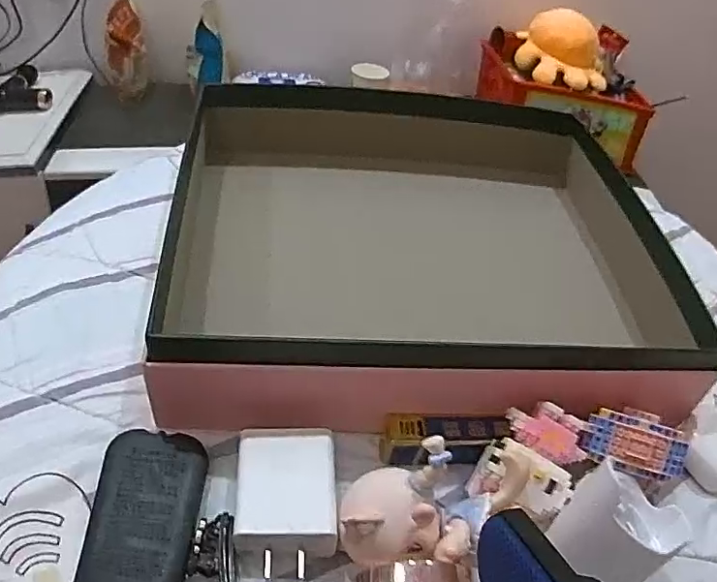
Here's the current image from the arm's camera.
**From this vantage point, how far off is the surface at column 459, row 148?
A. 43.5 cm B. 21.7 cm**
A

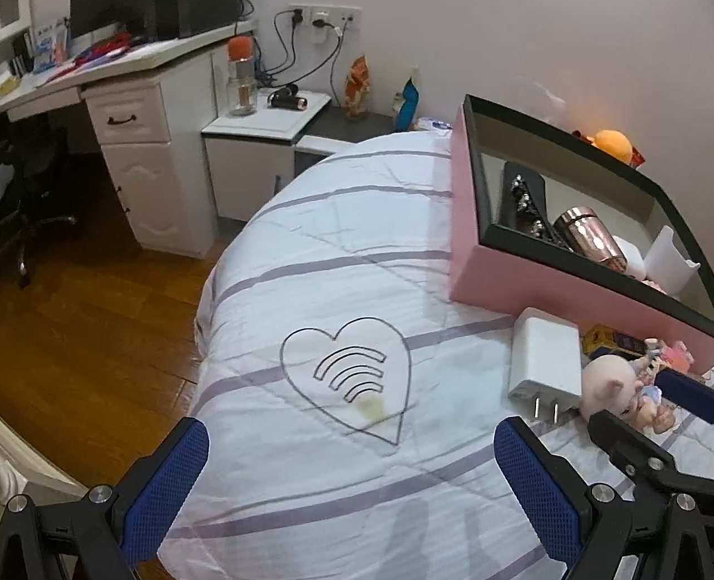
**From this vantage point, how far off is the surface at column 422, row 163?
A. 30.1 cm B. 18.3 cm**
A

